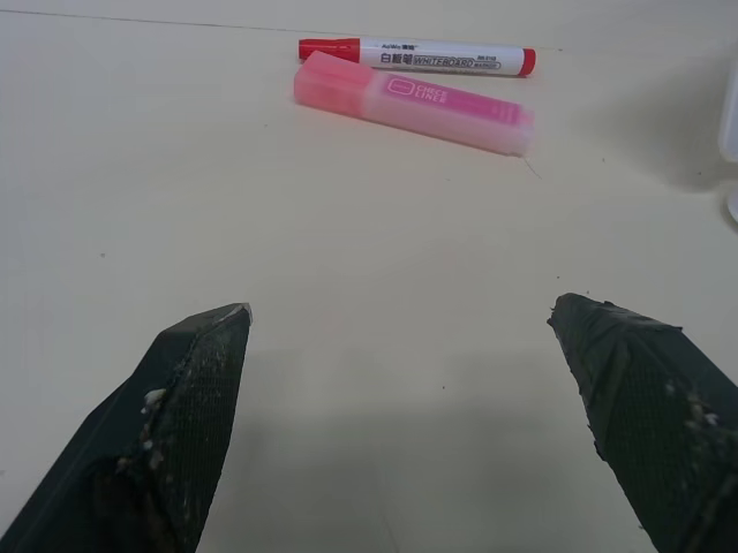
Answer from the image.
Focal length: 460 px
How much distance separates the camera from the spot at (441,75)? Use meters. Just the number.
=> 0.229
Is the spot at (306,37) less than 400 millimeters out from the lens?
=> yes
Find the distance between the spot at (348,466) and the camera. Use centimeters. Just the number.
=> 11.4
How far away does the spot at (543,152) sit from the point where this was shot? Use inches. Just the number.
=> 7.8
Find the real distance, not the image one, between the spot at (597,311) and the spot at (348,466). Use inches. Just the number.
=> 2.7
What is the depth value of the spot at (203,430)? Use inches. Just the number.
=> 2.9
